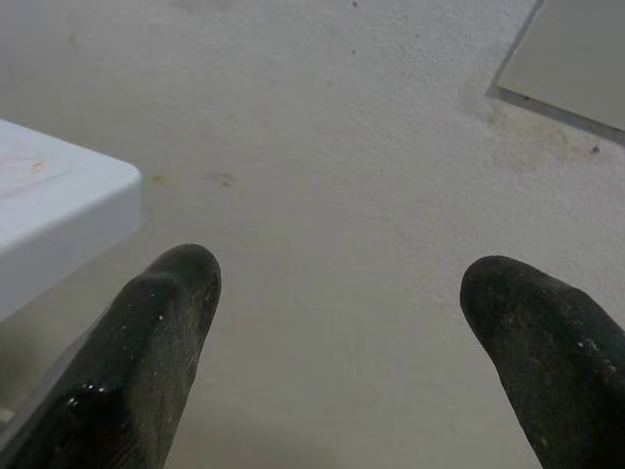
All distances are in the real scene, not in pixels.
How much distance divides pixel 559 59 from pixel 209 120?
0.299m

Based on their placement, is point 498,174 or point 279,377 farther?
point 279,377

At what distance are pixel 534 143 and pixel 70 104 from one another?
0.453 m

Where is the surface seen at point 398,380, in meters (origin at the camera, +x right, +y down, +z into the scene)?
(0.094, 0.170, 0.454)

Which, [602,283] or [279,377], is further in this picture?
[279,377]

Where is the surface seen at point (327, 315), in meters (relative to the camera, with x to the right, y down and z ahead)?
(0.012, 0.092, 0.443)

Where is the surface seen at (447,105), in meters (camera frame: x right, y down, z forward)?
(0.107, -0.104, 0.325)

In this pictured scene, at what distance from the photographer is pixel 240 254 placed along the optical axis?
441 mm

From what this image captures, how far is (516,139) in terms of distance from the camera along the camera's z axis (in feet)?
1.057

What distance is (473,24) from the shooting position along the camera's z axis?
0.975ft

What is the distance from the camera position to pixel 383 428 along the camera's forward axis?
491 mm

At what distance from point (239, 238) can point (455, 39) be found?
10.93 inches

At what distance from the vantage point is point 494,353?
0.294ft

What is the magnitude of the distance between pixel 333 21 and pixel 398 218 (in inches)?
7.08

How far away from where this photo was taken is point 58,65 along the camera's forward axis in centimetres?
40.4

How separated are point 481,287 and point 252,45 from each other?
32.3 cm

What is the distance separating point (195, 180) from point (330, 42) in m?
0.194

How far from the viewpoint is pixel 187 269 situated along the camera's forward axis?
8.8 centimetres

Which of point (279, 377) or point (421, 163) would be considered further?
point (279, 377)

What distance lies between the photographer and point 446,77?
0.317 meters

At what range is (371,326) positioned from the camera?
0.434 m
